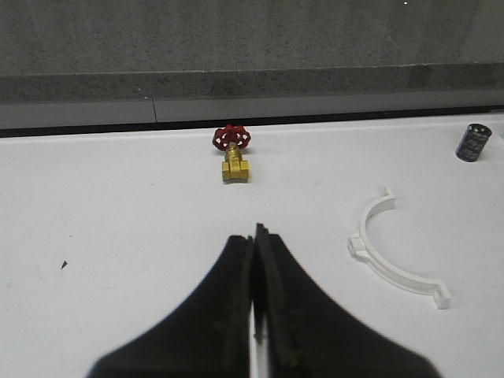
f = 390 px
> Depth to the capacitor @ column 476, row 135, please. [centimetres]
Around 51 centimetres
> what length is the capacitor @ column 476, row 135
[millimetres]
Around 52 millimetres
